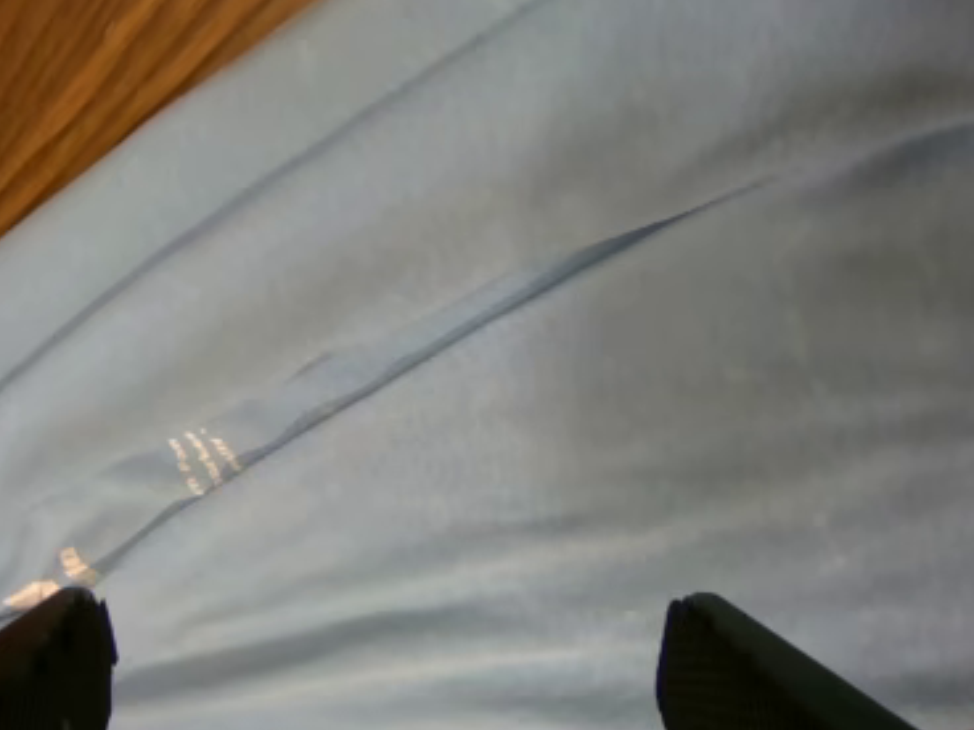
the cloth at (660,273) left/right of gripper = Right.
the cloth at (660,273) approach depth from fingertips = 0.11 meters.
